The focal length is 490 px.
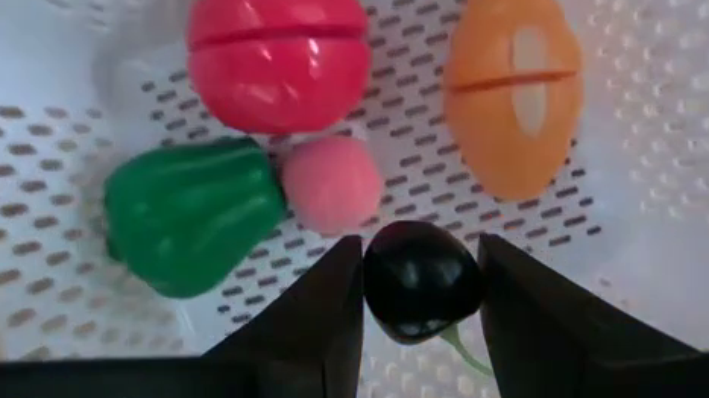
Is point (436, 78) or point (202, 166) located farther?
point (436, 78)

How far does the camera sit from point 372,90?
178mm

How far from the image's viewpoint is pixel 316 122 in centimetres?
14.2

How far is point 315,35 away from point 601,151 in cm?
11.0

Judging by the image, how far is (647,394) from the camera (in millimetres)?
48

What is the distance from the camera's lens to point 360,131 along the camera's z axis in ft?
0.589

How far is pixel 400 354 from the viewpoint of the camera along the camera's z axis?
0.630 feet

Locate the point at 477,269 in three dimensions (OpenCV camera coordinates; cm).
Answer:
(2.5, 1.4, 9.9)

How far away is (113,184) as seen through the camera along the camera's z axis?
150 millimetres

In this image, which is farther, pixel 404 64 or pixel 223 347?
pixel 404 64

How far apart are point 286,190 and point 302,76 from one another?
4.3cm

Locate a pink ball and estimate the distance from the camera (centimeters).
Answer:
(333, 183), 15.8 centimeters

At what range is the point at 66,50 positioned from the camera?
158 mm

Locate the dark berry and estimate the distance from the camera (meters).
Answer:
(419, 280), 0.095 meters

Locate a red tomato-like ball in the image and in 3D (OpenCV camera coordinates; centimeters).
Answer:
[281,43], at (-1.9, -4.1, 12.8)

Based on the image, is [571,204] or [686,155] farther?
[571,204]

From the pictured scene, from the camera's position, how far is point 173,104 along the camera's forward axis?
0.187 m

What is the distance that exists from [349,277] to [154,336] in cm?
12.2

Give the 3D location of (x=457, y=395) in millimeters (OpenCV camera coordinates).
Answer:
(40, 76, 192)

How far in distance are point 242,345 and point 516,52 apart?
0.115 m
